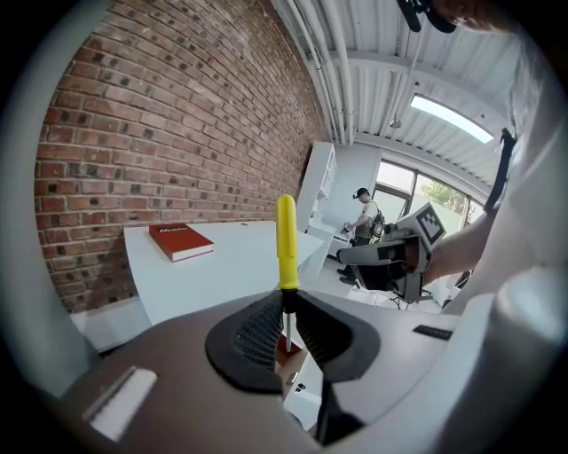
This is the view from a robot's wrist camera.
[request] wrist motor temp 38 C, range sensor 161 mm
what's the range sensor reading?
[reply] The range sensor reads 161 mm.
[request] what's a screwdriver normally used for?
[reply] It's used for turning screws to tighten or loosen them.
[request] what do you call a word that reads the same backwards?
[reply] a palindrome
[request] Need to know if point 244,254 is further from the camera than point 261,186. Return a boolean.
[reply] False
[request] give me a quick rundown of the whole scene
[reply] A gripper with black fingers is in the foreground with a yellow-handled screwdriver between its fingertips. Behind it there's a white table against a brick wall, and a person in a cap stands further back near the windows. Another person is close to the camera on the right, and the ceiling is white with pipes and a long light opening.
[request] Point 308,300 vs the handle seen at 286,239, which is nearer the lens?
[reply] The nearer one is point 308,300.
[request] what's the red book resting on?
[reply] The red book is lying on the white table by the brick wall.
